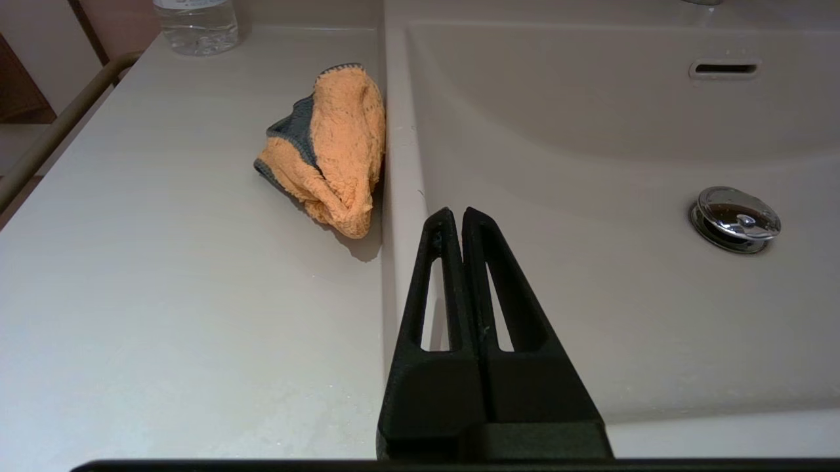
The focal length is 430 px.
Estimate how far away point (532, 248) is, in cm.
29.5
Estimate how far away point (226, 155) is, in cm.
31.0
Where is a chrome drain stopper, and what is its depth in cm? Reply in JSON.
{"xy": [735, 217], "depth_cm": 30.9}
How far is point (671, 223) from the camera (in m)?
0.32
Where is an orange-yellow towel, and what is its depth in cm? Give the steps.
Pixel: (327, 147)
Edge pixels: (299, 202), (383, 105)
Apparent size = sqrt((383 - 299)**2 + (202 - 105)**2) = 128 px
Real size ~ 7.2 cm
Depth = focal length * real size / apparent size = 430 * 7.2 / 128 = 24.2 cm
